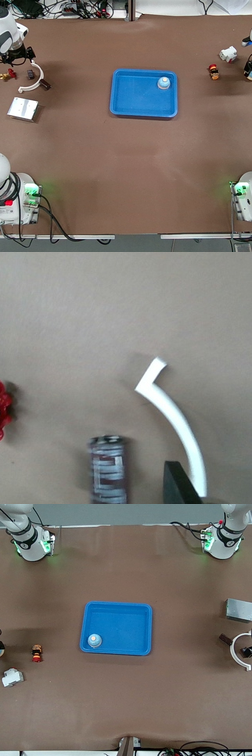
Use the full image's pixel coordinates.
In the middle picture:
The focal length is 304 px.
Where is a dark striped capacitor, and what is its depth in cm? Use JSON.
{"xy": [108, 472], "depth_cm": 20.8}
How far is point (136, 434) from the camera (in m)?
0.228
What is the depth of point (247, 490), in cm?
21.4
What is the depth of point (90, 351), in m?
0.235
